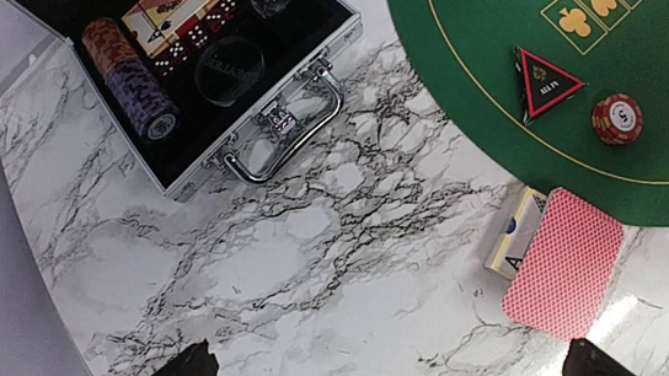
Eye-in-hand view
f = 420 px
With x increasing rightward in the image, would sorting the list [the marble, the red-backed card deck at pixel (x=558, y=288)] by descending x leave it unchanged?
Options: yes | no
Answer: no
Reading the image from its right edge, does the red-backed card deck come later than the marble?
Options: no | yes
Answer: no
